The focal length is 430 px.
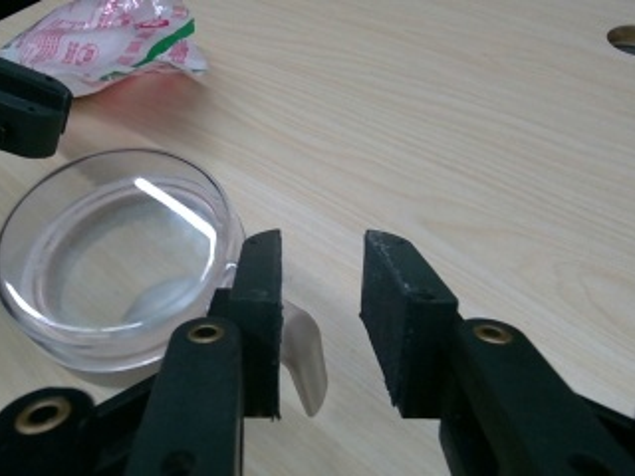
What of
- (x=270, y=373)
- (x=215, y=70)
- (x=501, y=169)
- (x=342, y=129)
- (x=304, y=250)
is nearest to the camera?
(x=270, y=373)

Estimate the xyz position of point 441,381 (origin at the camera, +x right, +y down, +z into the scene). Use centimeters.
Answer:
(2.2, 2.6, 7.9)

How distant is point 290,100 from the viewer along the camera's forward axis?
343mm

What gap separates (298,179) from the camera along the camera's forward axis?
292 millimetres

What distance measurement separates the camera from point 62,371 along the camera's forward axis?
0.711 feet

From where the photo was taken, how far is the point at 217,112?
0.337 metres

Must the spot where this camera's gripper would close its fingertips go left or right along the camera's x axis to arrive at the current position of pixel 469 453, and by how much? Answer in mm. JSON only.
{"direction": "right", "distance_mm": 23}

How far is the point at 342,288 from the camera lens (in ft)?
0.795

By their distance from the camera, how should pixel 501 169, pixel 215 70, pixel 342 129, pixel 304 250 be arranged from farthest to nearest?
pixel 215 70 > pixel 342 129 > pixel 501 169 > pixel 304 250

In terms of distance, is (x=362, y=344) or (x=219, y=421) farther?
(x=362, y=344)

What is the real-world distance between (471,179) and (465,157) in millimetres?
21

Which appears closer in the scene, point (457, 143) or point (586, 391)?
point (586, 391)

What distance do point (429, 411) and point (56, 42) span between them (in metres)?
0.361

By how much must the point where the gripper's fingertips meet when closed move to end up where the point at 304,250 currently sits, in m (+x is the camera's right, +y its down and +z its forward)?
(-0.008, 0.001, 0.145)

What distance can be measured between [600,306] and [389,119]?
17.9 centimetres

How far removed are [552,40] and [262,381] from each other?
0.420m

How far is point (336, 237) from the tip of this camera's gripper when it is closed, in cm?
15.1

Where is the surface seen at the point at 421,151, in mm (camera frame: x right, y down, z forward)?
(71, -60, 304)

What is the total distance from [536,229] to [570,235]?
0.060 ft

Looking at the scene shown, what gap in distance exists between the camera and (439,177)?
0.951 ft

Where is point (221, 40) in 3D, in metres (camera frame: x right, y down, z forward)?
(-0.091, -0.186, 0.398)

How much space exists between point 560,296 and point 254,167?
20.0cm

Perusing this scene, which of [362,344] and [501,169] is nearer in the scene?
[362,344]

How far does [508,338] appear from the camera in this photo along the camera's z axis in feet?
0.235

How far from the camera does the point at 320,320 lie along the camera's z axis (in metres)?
0.231

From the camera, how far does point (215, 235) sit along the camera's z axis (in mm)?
149

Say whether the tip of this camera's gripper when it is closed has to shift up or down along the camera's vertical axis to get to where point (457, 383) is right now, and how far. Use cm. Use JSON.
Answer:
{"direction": "down", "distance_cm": 1.7}
